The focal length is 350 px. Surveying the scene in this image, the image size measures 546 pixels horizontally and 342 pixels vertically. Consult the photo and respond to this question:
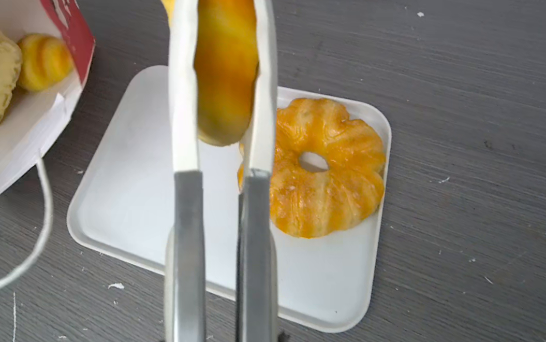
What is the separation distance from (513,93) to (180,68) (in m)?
0.43

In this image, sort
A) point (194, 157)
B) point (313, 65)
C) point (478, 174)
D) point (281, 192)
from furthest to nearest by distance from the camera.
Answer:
point (313, 65) > point (478, 174) > point (281, 192) > point (194, 157)

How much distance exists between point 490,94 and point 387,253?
0.678 ft

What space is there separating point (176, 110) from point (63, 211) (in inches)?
13.88

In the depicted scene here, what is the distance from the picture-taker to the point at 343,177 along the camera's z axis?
1.071ft

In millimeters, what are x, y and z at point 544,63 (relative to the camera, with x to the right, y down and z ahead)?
(291, -111, 425)

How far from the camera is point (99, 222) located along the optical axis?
1.148ft

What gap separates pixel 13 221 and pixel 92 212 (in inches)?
3.73

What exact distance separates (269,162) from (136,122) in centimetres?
36.0

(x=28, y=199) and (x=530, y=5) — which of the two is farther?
(x=530, y=5)

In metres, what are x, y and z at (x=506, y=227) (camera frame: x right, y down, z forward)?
(0.206, 0.047, 0.351)

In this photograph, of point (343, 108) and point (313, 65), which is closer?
point (343, 108)

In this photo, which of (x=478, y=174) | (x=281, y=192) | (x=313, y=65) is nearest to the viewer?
(x=281, y=192)

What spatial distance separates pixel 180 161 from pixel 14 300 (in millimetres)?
366

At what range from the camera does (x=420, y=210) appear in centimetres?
35.7

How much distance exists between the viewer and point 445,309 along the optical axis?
0.32 metres

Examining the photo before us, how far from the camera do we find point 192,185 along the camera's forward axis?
0.07 meters

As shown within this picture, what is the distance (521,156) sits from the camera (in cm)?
38.0

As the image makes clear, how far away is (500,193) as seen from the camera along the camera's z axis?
0.36 metres

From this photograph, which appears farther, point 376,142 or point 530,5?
point 530,5

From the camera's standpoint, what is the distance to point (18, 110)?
33.9 centimetres

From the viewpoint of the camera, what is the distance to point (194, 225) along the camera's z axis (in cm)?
7.3

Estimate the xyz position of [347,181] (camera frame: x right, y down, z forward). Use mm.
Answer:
(63, 8, 325)
